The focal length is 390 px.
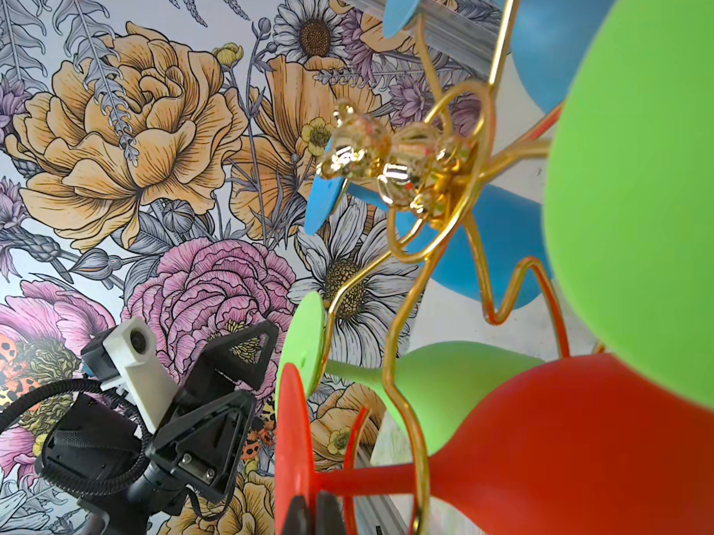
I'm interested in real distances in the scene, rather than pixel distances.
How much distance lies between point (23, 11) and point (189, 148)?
270 millimetres

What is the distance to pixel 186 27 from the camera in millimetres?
588

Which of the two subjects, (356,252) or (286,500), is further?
(356,252)

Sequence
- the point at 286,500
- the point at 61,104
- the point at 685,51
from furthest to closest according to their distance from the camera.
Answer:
1. the point at 61,104
2. the point at 286,500
3. the point at 685,51

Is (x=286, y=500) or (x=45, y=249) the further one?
(x=45, y=249)

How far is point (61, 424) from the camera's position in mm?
306

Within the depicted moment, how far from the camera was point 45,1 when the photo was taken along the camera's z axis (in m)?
0.523

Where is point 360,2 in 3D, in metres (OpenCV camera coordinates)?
(-0.001, -0.403, 0.667)

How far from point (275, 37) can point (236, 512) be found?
2.617 ft

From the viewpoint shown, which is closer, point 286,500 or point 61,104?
point 286,500

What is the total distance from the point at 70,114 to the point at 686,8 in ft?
2.294

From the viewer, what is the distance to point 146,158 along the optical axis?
58.6 cm

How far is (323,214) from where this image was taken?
0.817 feet

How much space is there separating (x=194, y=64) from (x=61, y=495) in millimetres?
710

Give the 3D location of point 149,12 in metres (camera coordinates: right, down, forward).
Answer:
(-0.312, -0.354, 0.569)

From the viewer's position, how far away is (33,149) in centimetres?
53.3

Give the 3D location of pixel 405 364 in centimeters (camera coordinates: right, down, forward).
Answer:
(2.8, 5.7, 24.0)

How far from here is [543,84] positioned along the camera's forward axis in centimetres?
23.3

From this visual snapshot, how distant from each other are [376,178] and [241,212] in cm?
53.3

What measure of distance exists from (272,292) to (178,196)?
0.708ft

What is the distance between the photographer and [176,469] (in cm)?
25.6

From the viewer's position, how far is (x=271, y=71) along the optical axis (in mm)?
637

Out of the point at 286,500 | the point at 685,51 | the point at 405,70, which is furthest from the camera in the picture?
the point at 405,70
